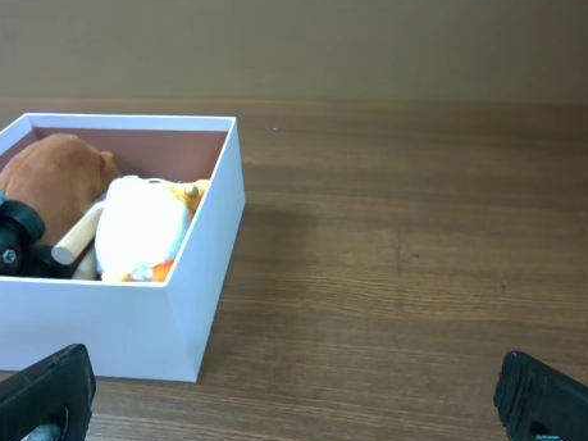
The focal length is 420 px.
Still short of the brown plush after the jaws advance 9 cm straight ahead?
yep

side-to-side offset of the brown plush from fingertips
left by 18.2 cm

